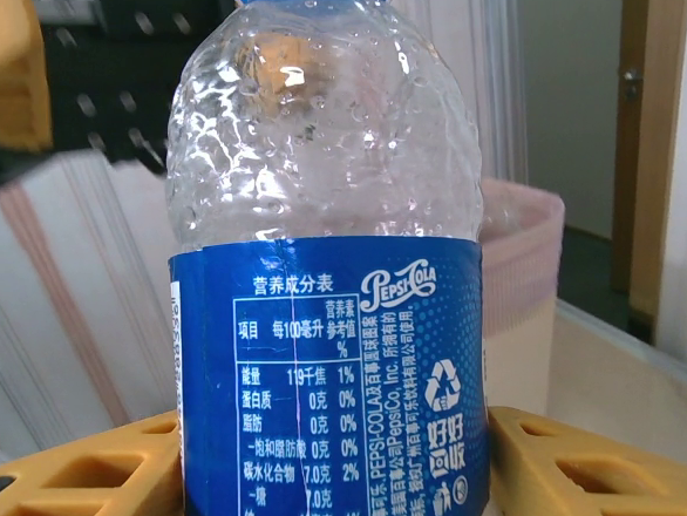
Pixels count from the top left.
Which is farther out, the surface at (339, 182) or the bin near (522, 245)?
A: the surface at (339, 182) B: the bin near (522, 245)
B

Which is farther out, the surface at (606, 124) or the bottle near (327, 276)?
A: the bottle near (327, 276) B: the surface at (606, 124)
B

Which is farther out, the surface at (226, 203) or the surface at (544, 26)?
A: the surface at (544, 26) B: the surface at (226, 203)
A

